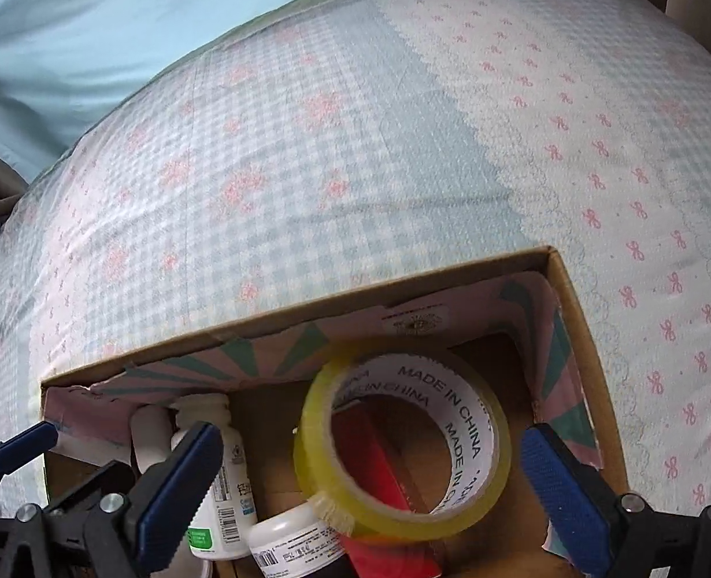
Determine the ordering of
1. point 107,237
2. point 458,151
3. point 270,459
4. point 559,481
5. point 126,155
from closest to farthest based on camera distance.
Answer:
point 559,481 → point 270,459 → point 458,151 → point 107,237 → point 126,155

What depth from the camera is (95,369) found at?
156 millimetres

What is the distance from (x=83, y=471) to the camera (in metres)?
0.172

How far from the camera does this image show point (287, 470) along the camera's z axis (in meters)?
0.202

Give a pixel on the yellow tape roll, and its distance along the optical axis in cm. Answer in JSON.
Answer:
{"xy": [403, 451], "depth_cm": 18.9}

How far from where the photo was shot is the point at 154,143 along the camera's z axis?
0.376 meters

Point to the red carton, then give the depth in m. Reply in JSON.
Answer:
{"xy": [392, 561], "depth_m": 0.136}

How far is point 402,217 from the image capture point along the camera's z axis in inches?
9.57

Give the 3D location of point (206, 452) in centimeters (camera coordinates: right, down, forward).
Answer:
(-4.7, 4.9, 9.4)

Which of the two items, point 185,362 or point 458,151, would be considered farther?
point 458,151

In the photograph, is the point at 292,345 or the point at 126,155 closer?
the point at 292,345

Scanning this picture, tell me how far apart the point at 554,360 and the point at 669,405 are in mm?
131

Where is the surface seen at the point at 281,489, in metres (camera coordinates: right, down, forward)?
(-0.049, 0.127, 0.199)

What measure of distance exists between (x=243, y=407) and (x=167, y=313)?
0.383 ft

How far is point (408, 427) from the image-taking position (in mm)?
193

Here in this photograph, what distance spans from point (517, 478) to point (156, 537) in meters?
0.185

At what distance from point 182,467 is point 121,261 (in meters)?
0.321

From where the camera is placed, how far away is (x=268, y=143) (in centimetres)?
30.5

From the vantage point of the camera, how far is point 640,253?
0.190 m
